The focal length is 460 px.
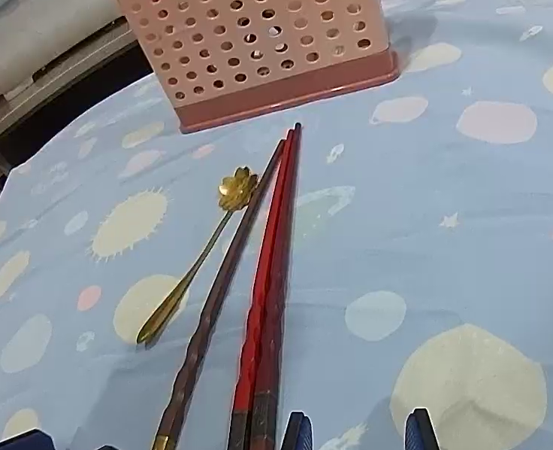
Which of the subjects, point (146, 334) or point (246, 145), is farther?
point (246, 145)

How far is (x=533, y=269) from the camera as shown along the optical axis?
0.163 meters

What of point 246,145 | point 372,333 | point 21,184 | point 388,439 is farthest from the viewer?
point 21,184

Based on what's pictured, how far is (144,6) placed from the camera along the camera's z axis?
317 millimetres

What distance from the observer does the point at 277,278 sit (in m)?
0.209

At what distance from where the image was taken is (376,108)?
300 millimetres

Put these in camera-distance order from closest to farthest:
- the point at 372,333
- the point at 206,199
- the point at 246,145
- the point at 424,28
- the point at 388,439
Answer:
the point at 388,439, the point at 372,333, the point at 206,199, the point at 246,145, the point at 424,28

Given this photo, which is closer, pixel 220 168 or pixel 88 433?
pixel 88 433

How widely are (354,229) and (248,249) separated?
55mm

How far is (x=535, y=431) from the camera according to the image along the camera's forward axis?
0.384ft

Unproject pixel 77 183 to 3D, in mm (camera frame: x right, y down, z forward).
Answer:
(-190, -46, 414)

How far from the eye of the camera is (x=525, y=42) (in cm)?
29.7

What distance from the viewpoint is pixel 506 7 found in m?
0.383

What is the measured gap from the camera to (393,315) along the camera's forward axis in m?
0.173

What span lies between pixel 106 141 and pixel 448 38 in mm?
339

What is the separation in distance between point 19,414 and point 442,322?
22.9 centimetres

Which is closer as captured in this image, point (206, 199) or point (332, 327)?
point (332, 327)

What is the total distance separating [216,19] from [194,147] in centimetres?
10.0

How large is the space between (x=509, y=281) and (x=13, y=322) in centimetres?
31.0

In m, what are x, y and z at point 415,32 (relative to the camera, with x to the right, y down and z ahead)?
(0.113, -0.173, 0.374)

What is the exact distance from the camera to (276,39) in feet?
1.050

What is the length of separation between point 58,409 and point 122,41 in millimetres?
582

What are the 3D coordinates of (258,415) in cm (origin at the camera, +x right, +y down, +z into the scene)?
(-0.8, 6.8, 15.8)
